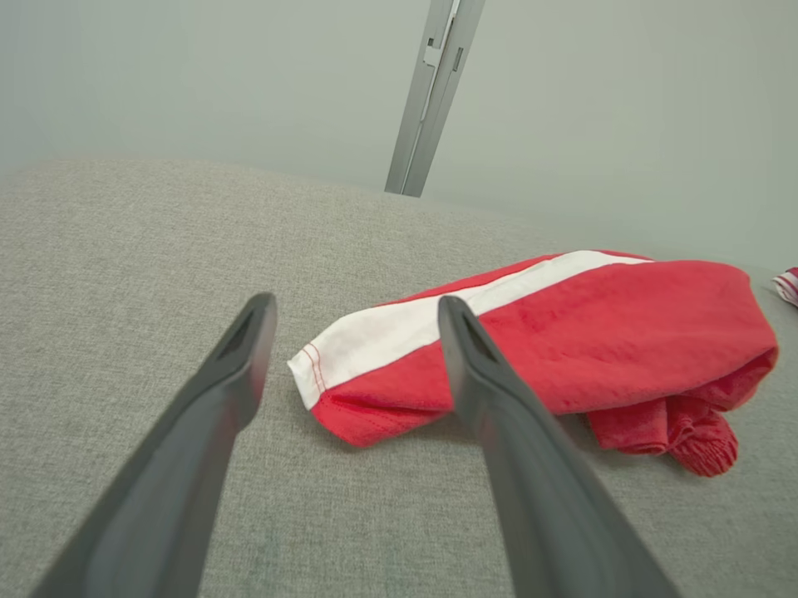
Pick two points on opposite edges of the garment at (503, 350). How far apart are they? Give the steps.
True span ≈ 20.7 cm
Edge pixels: (319, 334), (766, 373)
Span in pixels = √((766 - 319)² + (373 - 334)²) = 449 px
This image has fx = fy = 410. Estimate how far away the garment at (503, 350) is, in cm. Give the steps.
Distance from the camera = focal length · true span / span in pixels = 410 · 20.7 / 449 = 18.9 cm
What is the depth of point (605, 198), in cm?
75.9
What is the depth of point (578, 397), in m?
0.18
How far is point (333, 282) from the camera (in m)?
0.28
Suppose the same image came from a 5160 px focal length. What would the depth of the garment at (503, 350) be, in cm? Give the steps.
Distance from the camera = focal length · true span / span in pixels = 5160 · 20.7 / 449 = 237.9 cm
